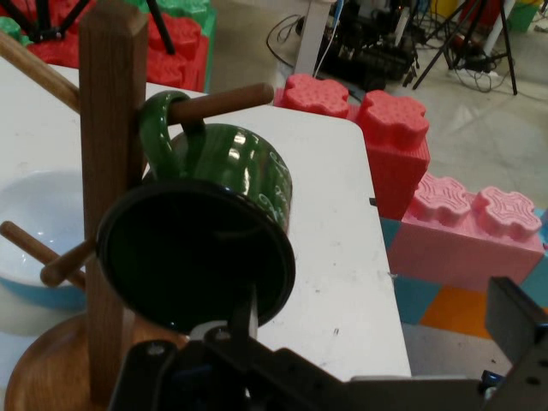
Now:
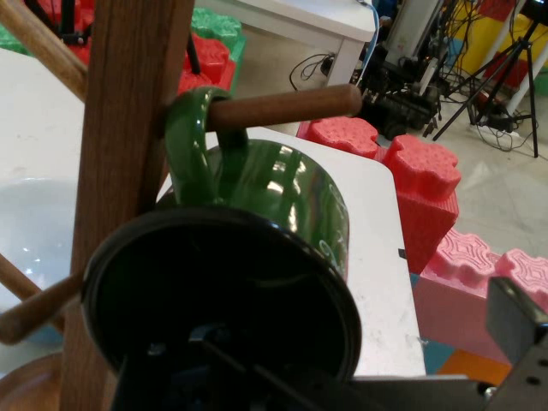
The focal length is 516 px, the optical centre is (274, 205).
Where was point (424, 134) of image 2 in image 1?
[404, 84]
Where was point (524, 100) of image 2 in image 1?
[500, 38]
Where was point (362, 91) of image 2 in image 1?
[338, 49]
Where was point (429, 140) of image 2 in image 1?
[408, 90]
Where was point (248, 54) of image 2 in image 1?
[223, 23]
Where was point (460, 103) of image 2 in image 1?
[437, 48]
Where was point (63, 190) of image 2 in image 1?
[64, 178]
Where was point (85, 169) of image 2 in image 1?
[86, 162]
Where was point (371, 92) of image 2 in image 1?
[347, 49]
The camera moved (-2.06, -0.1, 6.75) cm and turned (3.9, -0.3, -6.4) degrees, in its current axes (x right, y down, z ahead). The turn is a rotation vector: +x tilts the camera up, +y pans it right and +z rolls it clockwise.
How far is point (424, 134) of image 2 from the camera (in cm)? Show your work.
Match in image 1: (404, 84)
Lens distortion: small
Without the rotation = (404, 84) rotated by (-3.9, 0.3, 6.4) degrees = (416, 135)
Disparity in x = 416 − 424 = -8 px, too small to triangulate
Depth by eye ≈ 225.3 cm
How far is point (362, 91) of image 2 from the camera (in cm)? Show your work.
Match in image 1: (338, 49)
Lens distortion: small
Without the rotation = (338, 49) rotated by (-3.9, 0.3, 6.4) degrees = (354, 95)
Disparity in x = 354 − 362 = -8 px, too small to triangulate
Depth by eye ≈ 208.6 cm
